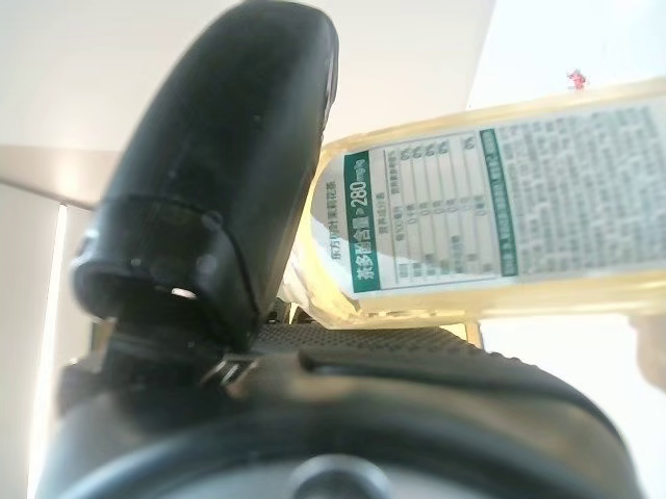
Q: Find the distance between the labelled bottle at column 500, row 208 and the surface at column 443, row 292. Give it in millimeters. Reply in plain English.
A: Around 25 mm.
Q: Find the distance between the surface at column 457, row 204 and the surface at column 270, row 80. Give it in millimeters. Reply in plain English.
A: Around 53 mm.
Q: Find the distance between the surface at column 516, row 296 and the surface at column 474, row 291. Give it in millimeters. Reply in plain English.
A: Around 10 mm.
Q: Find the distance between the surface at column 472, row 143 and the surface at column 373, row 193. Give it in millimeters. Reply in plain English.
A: Around 28 mm.
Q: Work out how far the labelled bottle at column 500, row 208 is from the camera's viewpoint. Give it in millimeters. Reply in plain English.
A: Looks like 77 mm.
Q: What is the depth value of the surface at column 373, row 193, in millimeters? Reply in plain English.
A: The surface at column 373, row 193 sits about 82 mm away.
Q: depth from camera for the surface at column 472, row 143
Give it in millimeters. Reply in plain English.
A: That's 80 mm.
